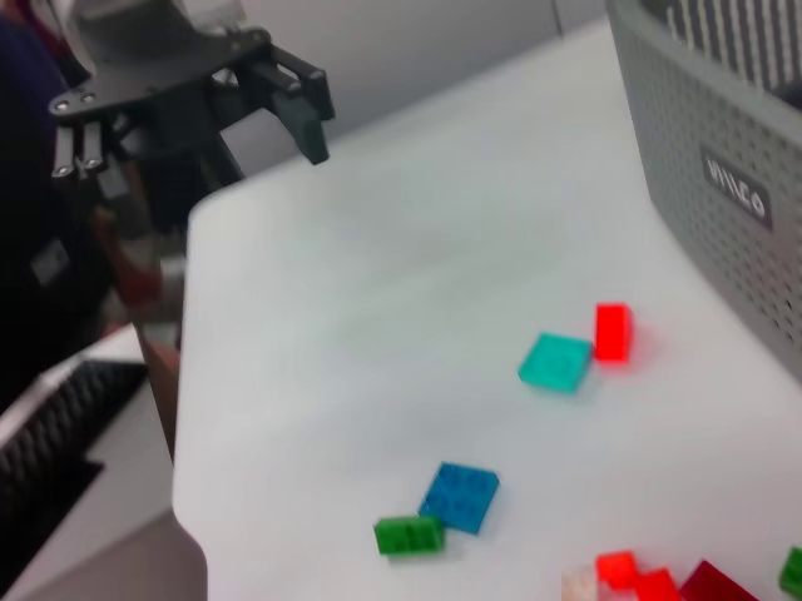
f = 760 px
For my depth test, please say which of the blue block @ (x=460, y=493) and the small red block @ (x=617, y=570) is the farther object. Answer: the blue block
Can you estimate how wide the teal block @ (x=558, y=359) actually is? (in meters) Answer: approximately 0.033 m
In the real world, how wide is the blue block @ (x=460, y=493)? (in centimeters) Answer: approximately 3.1 cm
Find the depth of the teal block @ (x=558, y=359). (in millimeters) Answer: approximately 413 mm
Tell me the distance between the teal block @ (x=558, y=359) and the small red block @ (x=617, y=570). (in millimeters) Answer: approximately 125 mm
